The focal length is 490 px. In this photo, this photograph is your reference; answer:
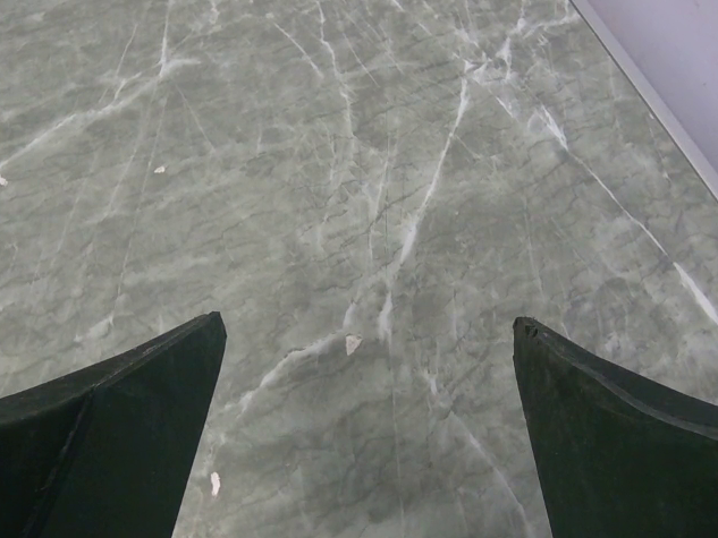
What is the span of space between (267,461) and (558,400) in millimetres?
123

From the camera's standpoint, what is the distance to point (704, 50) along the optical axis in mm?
269

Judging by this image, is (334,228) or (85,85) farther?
(85,85)

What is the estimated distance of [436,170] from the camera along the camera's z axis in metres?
0.250

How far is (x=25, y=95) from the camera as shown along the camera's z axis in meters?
0.278

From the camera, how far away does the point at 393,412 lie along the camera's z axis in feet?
0.643

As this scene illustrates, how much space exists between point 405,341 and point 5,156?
22.5 cm

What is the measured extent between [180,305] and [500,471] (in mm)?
150

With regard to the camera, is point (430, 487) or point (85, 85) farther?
point (85, 85)

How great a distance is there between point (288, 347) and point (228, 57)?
0.182 meters

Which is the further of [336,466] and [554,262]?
[554,262]

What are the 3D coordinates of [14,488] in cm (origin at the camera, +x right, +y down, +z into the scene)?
(-4.7, 3.0, 6.9)

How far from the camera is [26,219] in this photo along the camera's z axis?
24.1 cm

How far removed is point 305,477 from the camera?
18.6cm

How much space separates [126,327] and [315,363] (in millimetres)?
83

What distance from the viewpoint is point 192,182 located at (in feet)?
0.818

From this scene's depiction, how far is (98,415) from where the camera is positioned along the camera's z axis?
8.8 cm

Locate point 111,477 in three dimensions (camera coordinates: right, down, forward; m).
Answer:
(-0.045, 0.038, 0.092)

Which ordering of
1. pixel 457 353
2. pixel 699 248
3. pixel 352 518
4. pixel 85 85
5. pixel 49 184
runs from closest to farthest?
pixel 352 518, pixel 457 353, pixel 699 248, pixel 49 184, pixel 85 85

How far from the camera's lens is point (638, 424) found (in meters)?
0.073

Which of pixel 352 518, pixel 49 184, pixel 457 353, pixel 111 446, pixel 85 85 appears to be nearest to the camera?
pixel 111 446

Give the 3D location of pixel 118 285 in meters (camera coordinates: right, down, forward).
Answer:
(-0.107, 0.008, 0.224)

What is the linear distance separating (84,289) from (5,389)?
0.049m
